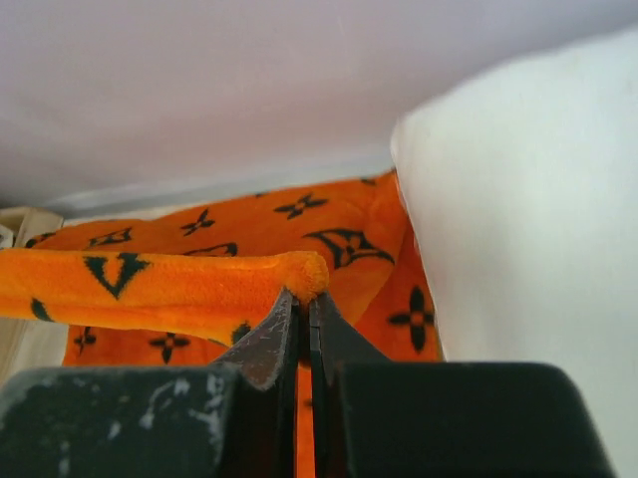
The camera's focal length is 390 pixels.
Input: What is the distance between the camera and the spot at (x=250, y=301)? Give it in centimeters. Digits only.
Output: 15.4
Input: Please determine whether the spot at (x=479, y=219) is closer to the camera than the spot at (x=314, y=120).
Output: Yep
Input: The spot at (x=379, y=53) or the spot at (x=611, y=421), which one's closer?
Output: spot at (x=611, y=421)
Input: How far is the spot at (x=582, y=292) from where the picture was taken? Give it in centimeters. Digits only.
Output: 15.4
